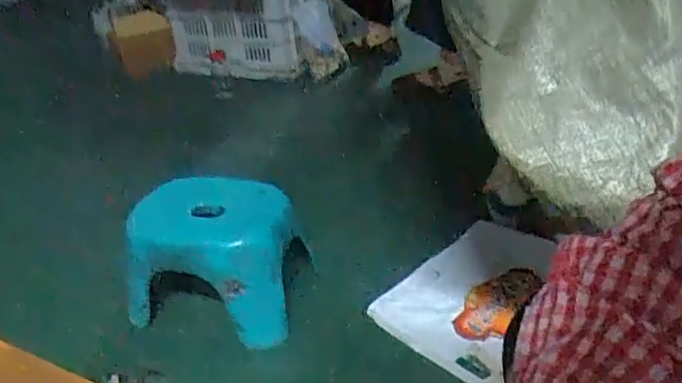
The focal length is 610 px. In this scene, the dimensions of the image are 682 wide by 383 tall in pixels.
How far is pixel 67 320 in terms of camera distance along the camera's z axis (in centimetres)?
119.2

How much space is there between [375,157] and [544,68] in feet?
1.680

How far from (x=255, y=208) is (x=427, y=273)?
0.336m

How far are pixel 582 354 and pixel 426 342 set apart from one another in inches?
28.54

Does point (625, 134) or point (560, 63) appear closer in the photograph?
point (625, 134)

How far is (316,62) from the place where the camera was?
82.54 inches

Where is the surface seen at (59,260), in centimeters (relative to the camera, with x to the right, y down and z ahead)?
(-53.4, 13.2, 116.4)

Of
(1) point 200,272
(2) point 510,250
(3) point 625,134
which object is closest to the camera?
(3) point 625,134

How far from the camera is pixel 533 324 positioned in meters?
0.325

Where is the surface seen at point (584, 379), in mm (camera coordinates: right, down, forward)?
(111, 86, 281)

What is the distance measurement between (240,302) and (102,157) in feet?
1.177

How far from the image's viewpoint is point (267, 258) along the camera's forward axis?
3.496ft

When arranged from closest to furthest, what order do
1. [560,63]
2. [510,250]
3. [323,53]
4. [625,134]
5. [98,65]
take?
[625,134] < [560,63] < [98,65] < [510,250] < [323,53]

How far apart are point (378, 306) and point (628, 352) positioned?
30.62 inches

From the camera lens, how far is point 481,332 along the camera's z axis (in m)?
1.007

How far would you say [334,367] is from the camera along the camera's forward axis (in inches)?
39.26

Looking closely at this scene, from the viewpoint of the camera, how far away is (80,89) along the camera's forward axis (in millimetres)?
965

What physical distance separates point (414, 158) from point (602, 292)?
85.3cm

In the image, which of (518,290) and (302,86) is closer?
(518,290)

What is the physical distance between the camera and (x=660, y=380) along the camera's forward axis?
0.915ft

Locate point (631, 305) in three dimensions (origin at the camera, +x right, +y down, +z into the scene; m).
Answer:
(0.139, 0.055, 0.295)

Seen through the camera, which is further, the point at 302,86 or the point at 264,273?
the point at 302,86

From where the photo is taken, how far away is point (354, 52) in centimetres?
214.4
